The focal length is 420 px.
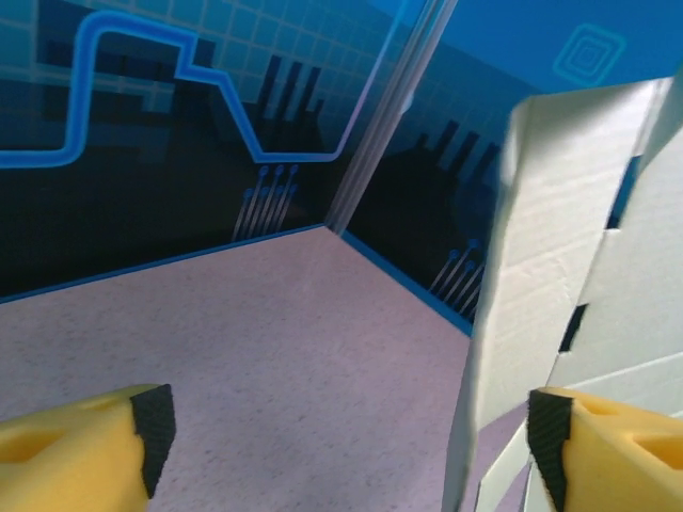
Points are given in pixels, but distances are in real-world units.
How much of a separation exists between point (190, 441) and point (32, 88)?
342mm

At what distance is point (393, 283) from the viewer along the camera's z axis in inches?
31.44

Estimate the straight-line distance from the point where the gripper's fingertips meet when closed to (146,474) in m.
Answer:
0.04

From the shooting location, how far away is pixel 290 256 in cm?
72.8

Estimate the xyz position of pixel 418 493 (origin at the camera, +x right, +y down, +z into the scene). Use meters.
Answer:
(0.083, 0.255, 0.441)

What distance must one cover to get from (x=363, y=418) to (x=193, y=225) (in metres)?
0.36

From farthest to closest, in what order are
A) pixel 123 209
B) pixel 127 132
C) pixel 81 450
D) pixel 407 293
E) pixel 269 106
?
pixel 407 293, pixel 269 106, pixel 123 209, pixel 127 132, pixel 81 450

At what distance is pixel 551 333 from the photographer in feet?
0.39

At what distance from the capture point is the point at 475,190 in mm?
759

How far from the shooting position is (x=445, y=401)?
579mm

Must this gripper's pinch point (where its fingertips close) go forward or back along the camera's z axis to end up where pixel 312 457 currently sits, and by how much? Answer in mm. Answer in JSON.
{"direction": "forward", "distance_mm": 331}

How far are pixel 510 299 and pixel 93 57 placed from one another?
1.406 ft

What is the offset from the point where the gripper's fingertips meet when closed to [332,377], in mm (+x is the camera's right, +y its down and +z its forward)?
(-13, 121, 437)

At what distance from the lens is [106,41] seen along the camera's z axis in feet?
1.23

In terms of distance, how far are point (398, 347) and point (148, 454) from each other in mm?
579

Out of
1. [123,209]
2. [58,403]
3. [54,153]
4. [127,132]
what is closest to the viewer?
[58,403]

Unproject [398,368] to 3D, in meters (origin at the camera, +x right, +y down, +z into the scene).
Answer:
(0.082, 0.163, 0.598)

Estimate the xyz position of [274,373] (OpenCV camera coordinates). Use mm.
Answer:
(-79, 141, 494)

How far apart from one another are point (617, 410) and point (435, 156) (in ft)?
2.47

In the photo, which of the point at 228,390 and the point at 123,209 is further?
the point at 123,209

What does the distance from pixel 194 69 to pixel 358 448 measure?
459 mm

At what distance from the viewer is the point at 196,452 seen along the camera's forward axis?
1.242 feet

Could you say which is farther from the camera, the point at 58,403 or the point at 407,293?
the point at 407,293

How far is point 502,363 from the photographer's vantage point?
11.1 centimetres

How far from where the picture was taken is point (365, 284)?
75.3cm

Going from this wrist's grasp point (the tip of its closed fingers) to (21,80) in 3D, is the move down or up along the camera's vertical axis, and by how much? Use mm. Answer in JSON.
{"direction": "up", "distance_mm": 180}

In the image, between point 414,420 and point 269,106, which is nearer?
point 414,420
